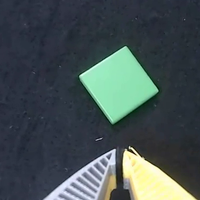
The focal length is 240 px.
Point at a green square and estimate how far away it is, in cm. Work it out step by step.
Location: (118, 84)
Edge pixels: (101, 60), (136, 108)
Span in the image = sqrt((136 - 101)**2 + (108 - 60)**2) = 59 px
Real span ~ 3.6 cm
Distance from the camera = focal length * real span / span in the image = 240 * 3.6 / 59 = 14.6 cm
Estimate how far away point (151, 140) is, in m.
0.150
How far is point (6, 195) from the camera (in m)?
0.138
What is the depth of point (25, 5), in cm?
15.1
